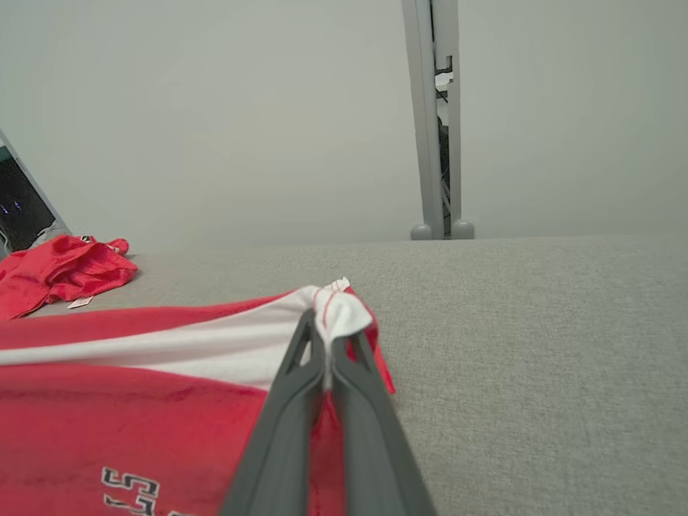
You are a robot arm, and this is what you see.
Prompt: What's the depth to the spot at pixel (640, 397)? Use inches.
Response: 7.8in

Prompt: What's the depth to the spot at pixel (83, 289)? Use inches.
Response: 17.0in

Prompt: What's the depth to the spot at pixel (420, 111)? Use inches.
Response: 23.0in

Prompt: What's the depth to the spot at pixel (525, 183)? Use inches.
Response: 23.7in

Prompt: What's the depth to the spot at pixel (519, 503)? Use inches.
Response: 6.4in

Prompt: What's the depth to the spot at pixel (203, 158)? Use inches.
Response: 28.7in

